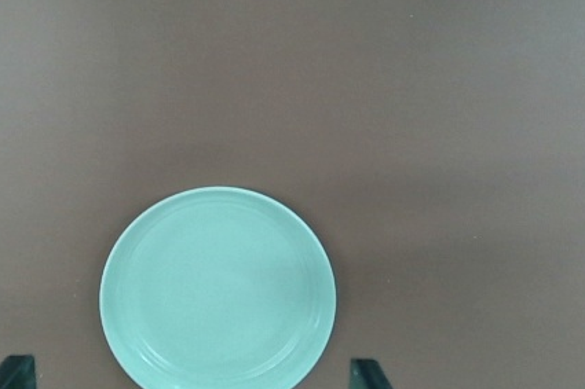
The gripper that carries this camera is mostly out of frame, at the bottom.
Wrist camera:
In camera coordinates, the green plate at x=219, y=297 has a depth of 0.470 meters.
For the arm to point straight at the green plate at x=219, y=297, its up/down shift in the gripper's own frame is 0.082 meters down.
